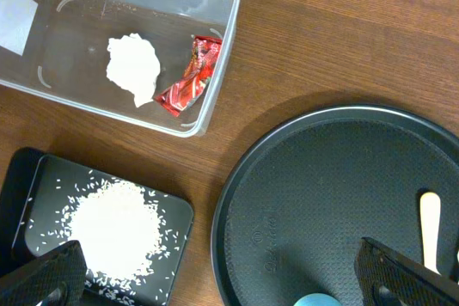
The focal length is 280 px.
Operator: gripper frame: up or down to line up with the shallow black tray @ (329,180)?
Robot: down
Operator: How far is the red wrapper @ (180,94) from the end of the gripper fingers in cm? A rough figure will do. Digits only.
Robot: 31
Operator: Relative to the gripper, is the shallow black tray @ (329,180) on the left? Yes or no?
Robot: no
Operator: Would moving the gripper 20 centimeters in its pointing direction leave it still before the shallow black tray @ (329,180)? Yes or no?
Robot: yes
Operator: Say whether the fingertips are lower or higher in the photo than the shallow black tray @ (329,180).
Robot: lower
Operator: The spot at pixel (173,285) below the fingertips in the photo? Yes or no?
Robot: yes
